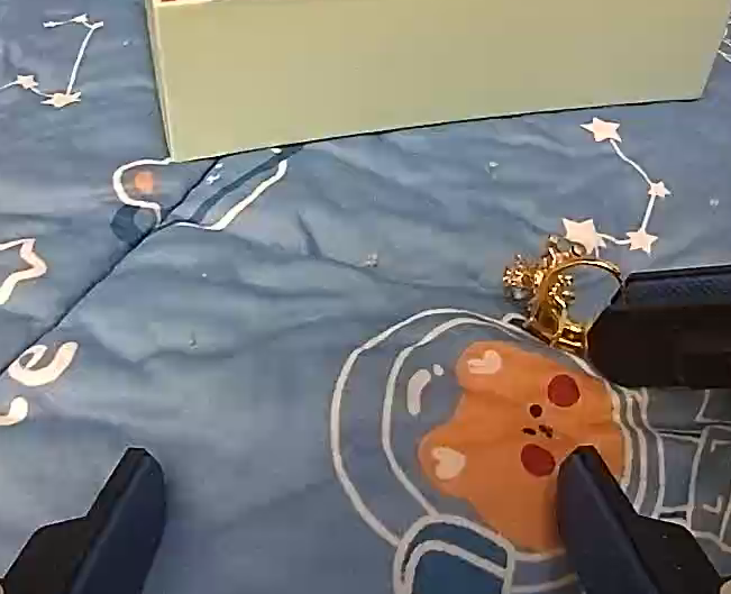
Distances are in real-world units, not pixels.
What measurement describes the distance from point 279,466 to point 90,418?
0.123 ft

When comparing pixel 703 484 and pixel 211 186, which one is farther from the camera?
pixel 211 186

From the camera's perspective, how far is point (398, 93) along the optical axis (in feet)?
0.632

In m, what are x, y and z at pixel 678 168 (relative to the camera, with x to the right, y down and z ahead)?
(0.100, -0.040, 0.202)

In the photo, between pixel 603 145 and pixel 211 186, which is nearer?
pixel 211 186

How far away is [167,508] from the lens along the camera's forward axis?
11.3cm

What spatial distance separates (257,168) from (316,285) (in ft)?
0.153

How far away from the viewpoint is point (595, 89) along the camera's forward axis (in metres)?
0.215

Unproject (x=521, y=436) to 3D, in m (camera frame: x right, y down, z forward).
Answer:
(0.030, 0.027, 0.131)

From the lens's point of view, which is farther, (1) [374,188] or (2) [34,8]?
(2) [34,8]

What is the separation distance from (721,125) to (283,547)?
21.1 cm

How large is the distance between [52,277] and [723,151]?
21.1 centimetres

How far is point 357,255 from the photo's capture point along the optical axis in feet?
0.534

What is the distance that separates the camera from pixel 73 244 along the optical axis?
15.7cm

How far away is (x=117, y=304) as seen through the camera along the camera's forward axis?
0.145 meters

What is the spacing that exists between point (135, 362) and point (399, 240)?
0.070m

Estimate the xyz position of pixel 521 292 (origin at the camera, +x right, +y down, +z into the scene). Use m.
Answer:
(0.036, -0.001, 0.158)

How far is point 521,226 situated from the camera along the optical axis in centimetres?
17.6

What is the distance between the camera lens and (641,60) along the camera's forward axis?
0.212 m

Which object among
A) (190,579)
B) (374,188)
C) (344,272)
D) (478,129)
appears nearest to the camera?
(190,579)

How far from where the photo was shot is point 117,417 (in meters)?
0.124

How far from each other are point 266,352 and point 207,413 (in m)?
0.019

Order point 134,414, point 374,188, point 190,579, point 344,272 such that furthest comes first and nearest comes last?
point 374,188
point 344,272
point 134,414
point 190,579
